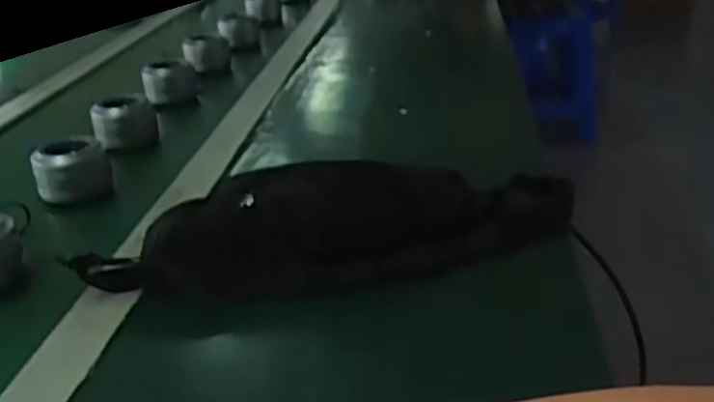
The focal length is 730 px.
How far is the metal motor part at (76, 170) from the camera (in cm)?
80.3
